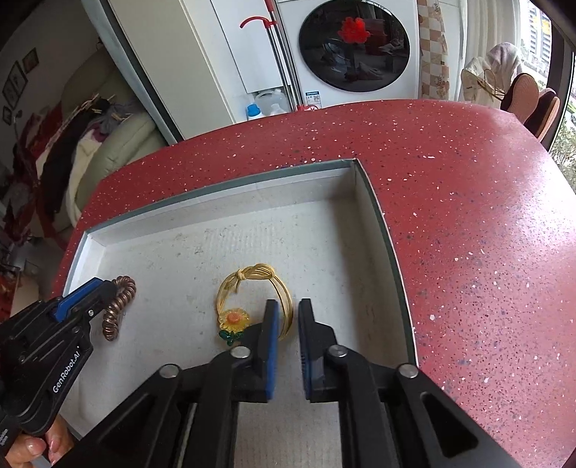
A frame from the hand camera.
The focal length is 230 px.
Point 201,180 sits 23.4 centimetres from the camera.
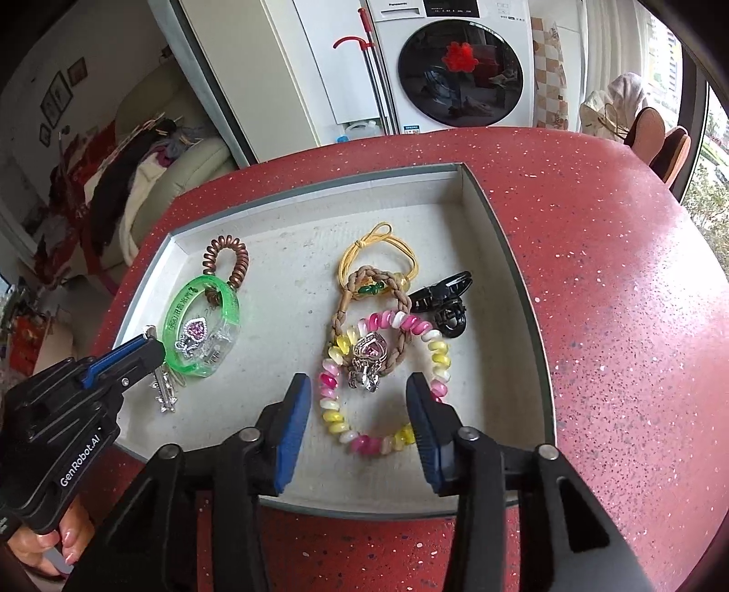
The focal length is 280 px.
Point 189,183 sits 69.7 centimetres from the camera.
